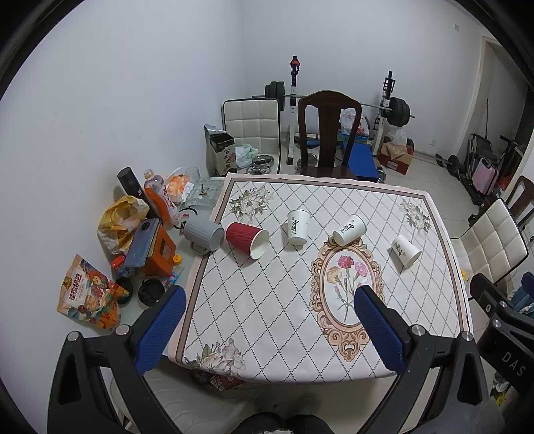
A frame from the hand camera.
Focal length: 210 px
(1) Express, in the camera's frame, the shift needed to bring the red paper cup at (247, 239) to the location of the grey mug at (204, 234): left/right, up/down, forward/back. Give it in cm.
Solution: Left by 12.2 cm, up by 1.3 cm, forward by 2.4 cm.
(2) Is the red paper cup too wide for gripper fingers that max out at 5.8 cm? Answer yes or no.
Solution: Yes.
